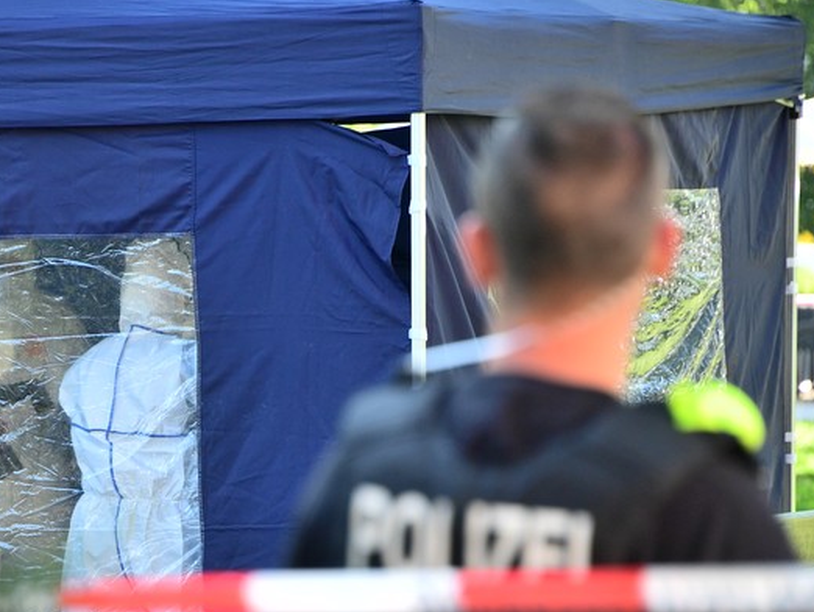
- the white text polizei length estimate: 0.31 m
